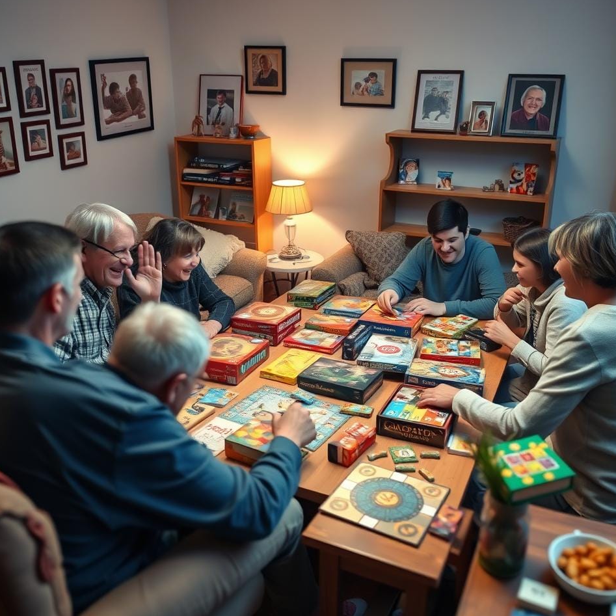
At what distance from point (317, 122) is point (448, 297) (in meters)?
2.17

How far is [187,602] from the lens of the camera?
1286mm

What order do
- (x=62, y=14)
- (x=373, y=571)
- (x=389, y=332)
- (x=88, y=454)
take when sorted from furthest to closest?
(x=62, y=14), (x=389, y=332), (x=373, y=571), (x=88, y=454)

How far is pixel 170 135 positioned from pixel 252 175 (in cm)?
92

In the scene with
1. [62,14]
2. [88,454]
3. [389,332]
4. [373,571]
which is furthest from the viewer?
[62,14]

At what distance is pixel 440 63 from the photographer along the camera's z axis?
4.17 meters

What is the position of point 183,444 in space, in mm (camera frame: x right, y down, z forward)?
(-254, 278, 1238)

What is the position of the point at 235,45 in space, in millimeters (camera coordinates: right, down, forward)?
(-563, -2044, 4733)

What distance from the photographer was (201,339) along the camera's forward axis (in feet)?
4.28

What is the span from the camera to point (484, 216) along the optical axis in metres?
4.35

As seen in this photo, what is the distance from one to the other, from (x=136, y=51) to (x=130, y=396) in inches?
161

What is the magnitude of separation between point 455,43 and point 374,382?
9.77 ft

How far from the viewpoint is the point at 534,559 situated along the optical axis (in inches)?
51.0

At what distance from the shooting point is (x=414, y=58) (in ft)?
13.9

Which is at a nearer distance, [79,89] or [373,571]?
[373,571]

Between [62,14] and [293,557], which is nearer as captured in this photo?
[293,557]

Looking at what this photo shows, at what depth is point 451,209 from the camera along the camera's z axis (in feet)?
9.41

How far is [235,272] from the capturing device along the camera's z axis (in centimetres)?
438

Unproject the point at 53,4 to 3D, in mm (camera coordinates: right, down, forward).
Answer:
(-1598, -1909, 3816)

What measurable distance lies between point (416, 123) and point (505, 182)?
2.44ft

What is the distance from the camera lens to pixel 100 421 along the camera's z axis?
1166 millimetres

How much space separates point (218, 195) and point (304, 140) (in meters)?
0.84

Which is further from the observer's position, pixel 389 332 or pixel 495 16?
pixel 495 16
